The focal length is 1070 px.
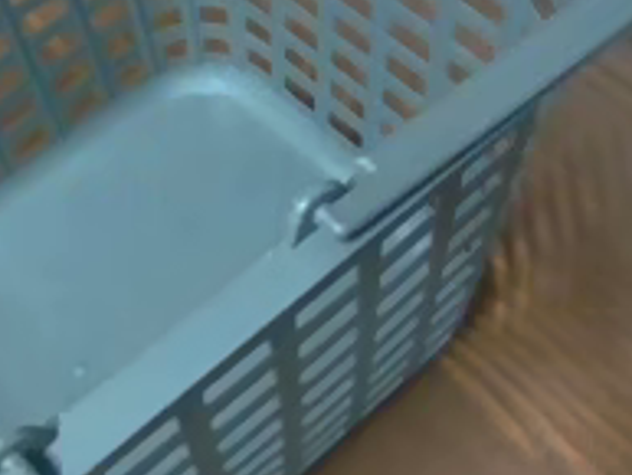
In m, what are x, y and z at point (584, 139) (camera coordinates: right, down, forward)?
(0.146, -0.056, 0.614)

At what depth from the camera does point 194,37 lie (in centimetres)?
59.9

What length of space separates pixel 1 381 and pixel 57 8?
192mm

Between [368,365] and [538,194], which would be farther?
[538,194]

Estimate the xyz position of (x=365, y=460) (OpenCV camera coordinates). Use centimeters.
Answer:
(2.1, 10.5, 52.4)

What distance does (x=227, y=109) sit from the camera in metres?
0.615

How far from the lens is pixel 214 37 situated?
23.54 inches

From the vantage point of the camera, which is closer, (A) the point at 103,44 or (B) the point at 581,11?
(B) the point at 581,11

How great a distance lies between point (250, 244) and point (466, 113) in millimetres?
301

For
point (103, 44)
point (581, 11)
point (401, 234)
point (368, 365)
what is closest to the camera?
point (581, 11)

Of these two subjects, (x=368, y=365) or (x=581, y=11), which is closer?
(x=581, y=11)

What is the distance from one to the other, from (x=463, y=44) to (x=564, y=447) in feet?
0.661

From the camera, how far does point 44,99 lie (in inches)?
21.82

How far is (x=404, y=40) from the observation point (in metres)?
0.493

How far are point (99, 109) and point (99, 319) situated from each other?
0.126 metres

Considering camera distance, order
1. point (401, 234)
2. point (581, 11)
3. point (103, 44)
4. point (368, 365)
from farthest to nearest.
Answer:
point (103, 44)
point (368, 365)
point (401, 234)
point (581, 11)

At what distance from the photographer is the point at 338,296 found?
339 mm

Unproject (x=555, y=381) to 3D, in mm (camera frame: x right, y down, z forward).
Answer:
(113, 69, 540)

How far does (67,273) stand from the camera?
56.3cm

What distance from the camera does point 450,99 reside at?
0.283m

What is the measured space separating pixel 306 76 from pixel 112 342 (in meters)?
0.172

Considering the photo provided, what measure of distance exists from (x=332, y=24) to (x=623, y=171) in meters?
0.192

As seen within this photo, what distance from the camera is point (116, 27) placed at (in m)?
0.564
